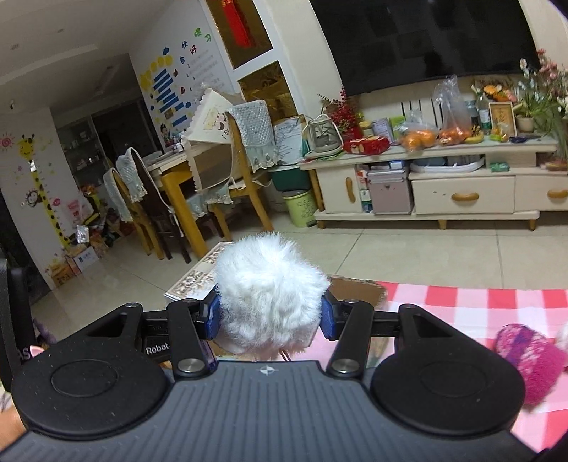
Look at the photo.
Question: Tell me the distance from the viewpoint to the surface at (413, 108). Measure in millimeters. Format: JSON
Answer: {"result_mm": 1102}

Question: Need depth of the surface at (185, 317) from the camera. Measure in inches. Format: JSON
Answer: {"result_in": 3.2}

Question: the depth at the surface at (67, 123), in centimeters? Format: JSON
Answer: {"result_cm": 281.9}

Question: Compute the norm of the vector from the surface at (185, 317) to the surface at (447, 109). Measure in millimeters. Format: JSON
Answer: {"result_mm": 1327}

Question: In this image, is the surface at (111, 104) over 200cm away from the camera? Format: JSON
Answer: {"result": true}

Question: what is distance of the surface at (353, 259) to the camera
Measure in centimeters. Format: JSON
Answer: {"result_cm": 122.8}

